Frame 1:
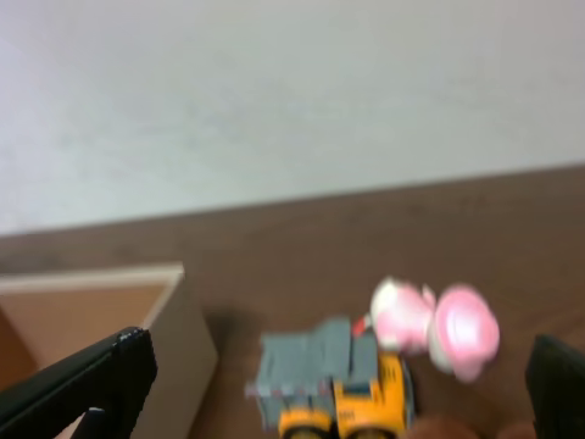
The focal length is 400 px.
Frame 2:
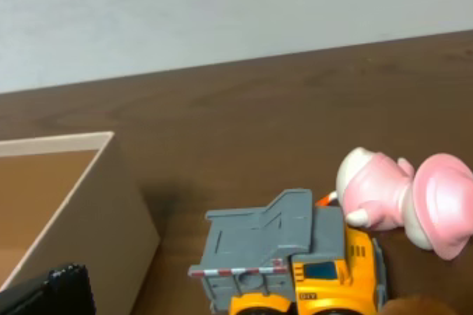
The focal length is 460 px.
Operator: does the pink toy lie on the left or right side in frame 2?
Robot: right
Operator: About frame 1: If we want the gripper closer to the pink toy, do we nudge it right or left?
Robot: right
